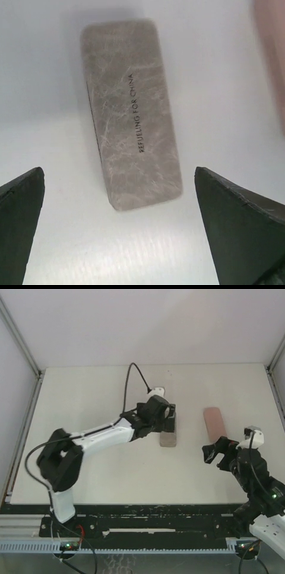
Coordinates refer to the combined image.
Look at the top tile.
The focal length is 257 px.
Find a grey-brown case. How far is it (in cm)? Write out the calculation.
Pixel: (131, 113)
Opposite edges: (114, 22), (149, 204)
Size in the image = √((149 - 114)² + (204 - 22)²) = 185 px
Physical size ≈ 15.5 cm
Depth = focal length · physical size / size in the image = 257 · 15.5 / 185 = 21.5 cm
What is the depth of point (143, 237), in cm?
25.5
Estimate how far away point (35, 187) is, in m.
0.134
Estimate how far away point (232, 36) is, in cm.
26.1
